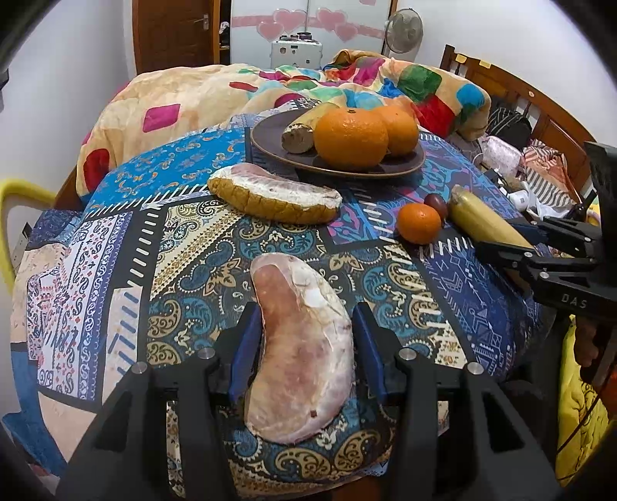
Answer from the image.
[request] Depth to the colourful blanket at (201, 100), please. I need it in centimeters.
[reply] Its depth is about 42.5 centimeters.
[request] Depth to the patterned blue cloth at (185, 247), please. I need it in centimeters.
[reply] Its depth is about 15.1 centimeters.
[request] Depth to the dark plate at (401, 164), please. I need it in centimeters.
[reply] Its depth is about 22.1 centimeters.
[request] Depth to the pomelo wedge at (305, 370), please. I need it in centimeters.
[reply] Its depth is about 8.9 centimeters.
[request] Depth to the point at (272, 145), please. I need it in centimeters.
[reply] Its depth is about 22.7 centimeters.
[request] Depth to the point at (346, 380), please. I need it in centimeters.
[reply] Its depth is about 8.7 centimeters.
